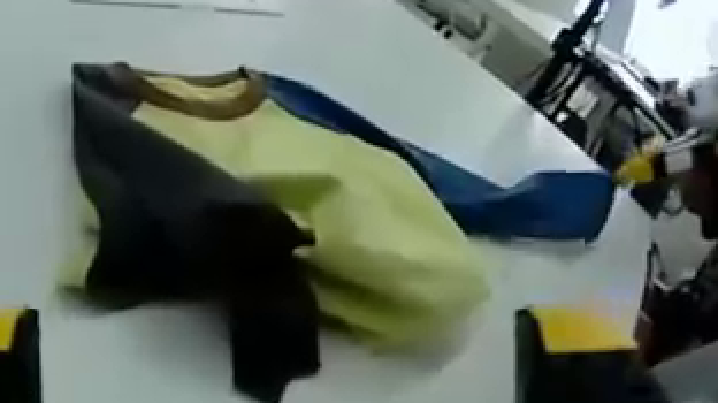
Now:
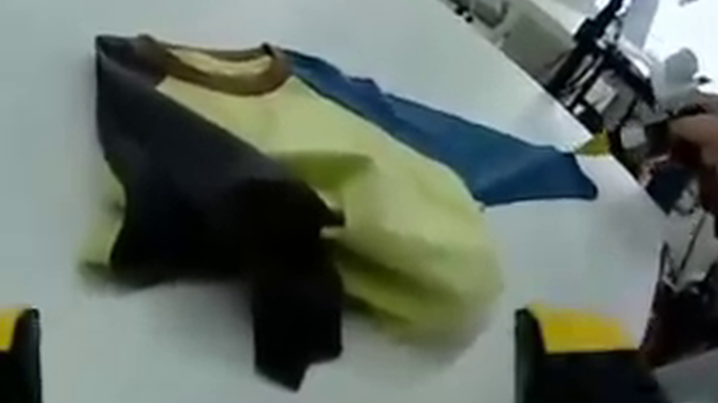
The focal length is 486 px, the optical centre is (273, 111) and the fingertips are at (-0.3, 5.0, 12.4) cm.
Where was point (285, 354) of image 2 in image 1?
[263, 372]
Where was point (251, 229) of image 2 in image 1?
[226, 251]
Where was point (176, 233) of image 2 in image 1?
[151, 256]
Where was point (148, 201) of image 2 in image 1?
[124, 226]
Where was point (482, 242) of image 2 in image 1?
[458, 256]
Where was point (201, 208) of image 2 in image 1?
[176, 231]
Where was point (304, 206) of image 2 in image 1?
[277, 227]
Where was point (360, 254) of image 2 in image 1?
[330, 272]
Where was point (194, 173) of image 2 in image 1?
[168, 198]
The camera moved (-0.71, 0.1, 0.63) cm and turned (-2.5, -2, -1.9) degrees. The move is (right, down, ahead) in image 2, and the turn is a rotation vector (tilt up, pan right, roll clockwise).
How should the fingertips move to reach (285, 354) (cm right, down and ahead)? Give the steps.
In image 1: (263, 372)
Lens distortion: too large to triangulate
Depth by eye ≈ 21.2 cm
Right of the camera ≈ 0.6 cm
Down from the camera ≈ 11.6 cm
From the fingertips = (right, down, depth) - fingertips = (0.6, 11.6, 21.2) - (-0.3, 5.0, 12.4) = (0.9, 6.6, 8.8) cm
Between the fingers? no
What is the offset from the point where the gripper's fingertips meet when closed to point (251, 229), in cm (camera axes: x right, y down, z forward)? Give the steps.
In image 1: (226, 251)
Lens distortion: too large to triangulate
Depth by eye ≈ 22.2 cm
Right of the camera = (x - centre x) · depth / focal length = (251 - 273) · 22.2 / 486 = -1.0 cm
Down from the camera = (y - centre y) · depth / focal length = (229 - 111) · 22.2 / 486 = 5.4 cm
From the fingertips = (right, down, depth) - fingertips = (-1.0, 5.4, 22.2) - (-0.3, 5.0, 12.4) = (-0.7, 0.4, 9.8) cm
Between the fingers? no
